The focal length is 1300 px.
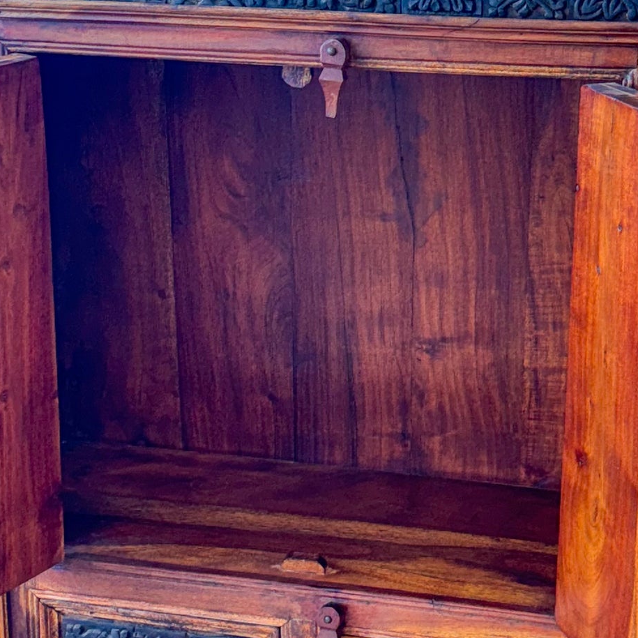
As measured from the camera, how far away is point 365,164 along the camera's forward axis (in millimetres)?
1903

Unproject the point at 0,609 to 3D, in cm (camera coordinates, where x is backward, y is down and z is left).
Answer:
(-179, 40, 43)

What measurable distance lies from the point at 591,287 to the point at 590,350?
2.8 inches

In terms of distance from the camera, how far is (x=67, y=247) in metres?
2.03

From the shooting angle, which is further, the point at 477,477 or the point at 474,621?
the point at 477,477

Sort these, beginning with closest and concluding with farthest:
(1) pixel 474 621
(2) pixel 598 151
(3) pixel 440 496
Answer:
(2) pixel 598 151
(1) pixel 474 621
(3) pixel 440 496

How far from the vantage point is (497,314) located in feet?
6.37

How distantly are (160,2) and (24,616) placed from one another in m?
0.86

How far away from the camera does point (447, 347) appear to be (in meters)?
1.98

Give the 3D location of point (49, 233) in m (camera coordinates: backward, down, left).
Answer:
(-1.68, -0.11, 0.35)

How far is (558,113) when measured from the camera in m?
1.81

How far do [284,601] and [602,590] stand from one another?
425 millimetres

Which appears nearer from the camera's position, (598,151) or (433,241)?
(598,151)

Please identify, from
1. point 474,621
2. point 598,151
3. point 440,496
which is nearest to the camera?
point 598,151

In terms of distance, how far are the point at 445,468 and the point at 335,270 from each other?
1.17ft

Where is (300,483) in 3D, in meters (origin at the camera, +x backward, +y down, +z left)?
(-1.99, 0.25, 0.03)

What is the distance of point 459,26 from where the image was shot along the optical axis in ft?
4.68

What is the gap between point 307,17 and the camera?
57.5 inches

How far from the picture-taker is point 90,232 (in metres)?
2.00

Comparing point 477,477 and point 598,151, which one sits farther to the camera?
point 477,477

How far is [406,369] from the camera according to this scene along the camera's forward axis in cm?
201

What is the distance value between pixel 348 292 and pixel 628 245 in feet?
2.29

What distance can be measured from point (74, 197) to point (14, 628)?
2.09 ft
